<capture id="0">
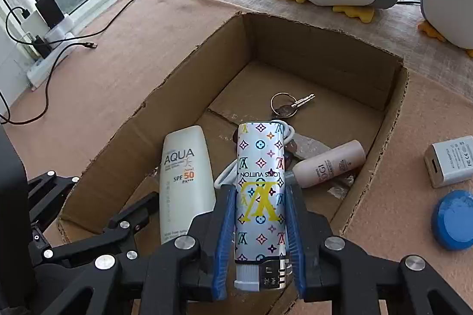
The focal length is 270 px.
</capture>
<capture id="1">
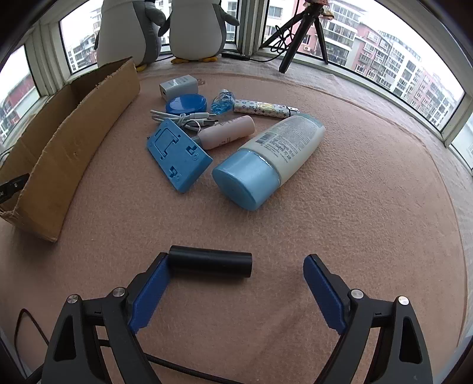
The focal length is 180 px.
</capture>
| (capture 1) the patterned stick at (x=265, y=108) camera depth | 19.0 centimeters. |
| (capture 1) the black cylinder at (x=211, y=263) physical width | 1.4 centimeters. |
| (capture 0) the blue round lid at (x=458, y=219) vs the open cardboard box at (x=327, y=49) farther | The open cardboard box. |
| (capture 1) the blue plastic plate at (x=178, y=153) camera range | 14.1 centimeters. |
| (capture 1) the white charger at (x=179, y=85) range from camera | 19.2 centimeters. |
